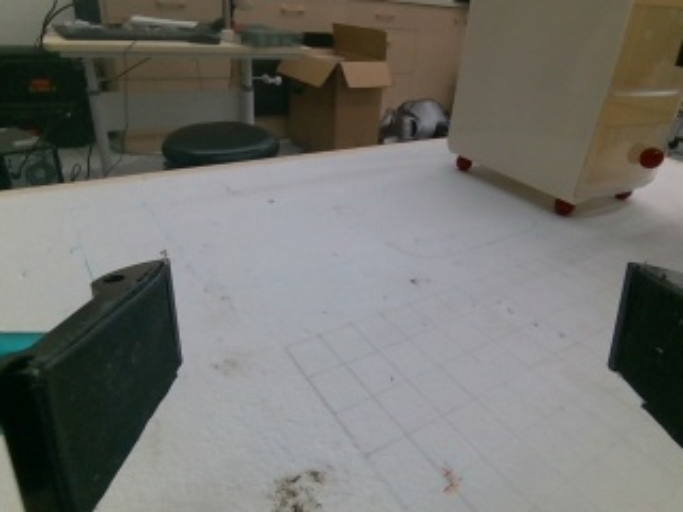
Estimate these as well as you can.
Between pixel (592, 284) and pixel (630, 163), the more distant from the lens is pixel (630, 163).
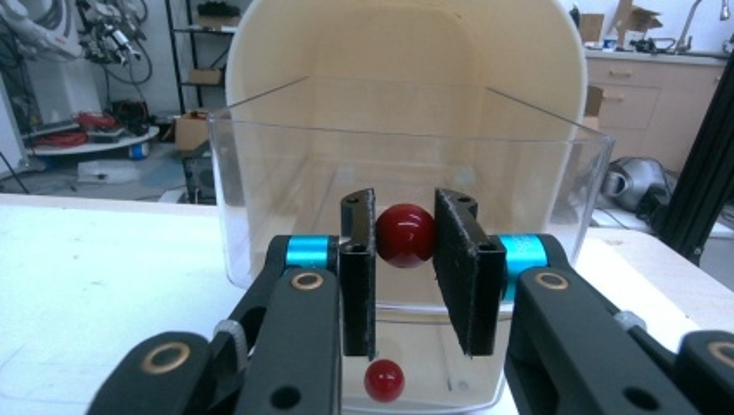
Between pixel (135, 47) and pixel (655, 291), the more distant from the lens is pixel (135, 47).
